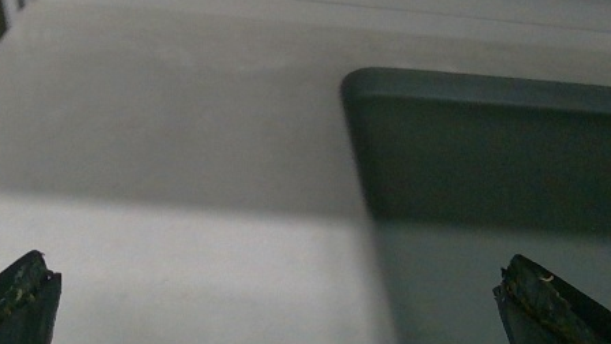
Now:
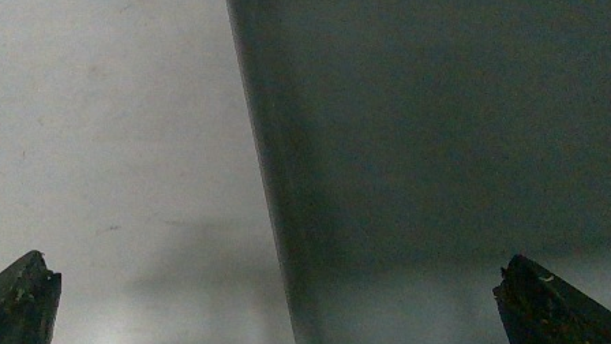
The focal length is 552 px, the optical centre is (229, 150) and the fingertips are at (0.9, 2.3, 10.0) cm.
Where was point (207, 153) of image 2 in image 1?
[323, 165]
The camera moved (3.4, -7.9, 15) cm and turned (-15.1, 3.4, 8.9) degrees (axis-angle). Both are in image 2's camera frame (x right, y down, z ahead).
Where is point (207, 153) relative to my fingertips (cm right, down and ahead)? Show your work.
Same point in image 1: (323, 165)
Lens distortion: small
Without the rotation = (323, 165) rotated by (15.1, -3.4, -8.9) degrees = (282, 5)
Parallax in y = 5 - 153 = -148 px
Pixels from centre = 5 - 150 = -145 px
Depth = (focal length × move down - pixels from centre × move ahead) / parallax = (552 × (-7.9) - (-145) × 15) / (-148) = (-4360.8 - (-2175)) / (-148) = -2185.8 / (-148) = 14.8 cm
Right of the camera = (x - centre x) × depth / focal length = (207 - 229) × 14.8 / 552 = -0.6 cm
Down from the camera = (y - centre y) × depth / focal length = (153 - 150) × 14.8 / 552 = 0.1 cm
From the fingertips = (right, down, depth) - fingertips = (-0.6, 0.1, 14.8) - (0.9, 2.3, 10.0) = (-1.5, -2.2, 4.8) cm
Between the fingers? no
